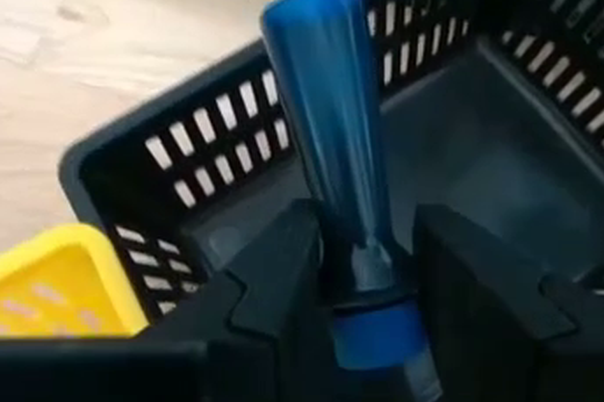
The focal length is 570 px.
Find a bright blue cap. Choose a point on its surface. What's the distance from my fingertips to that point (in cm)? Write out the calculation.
Where the fingertips would meet: pixel (363, 221), depth ≈ 10.9 cm
Bright blue cap: pixel (378, 337), depth ≈ 9.0 cm
Ahead = object depth − fingertip depth = 9.0 − 10.9 = -1.9 cm
Right of the fingertips ≈ 0.1 cm
Down from the fingertips ≈ 1.5 cm
Distance = √(ahead² + right² + down²) = √((-1.9)² + 0.1² + 1.5²) = 2.4 cm
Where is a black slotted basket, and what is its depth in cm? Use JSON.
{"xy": [576, 123], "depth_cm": 18.8}
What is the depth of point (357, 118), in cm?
9.5
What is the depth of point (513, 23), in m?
0.193
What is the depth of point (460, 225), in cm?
9.2
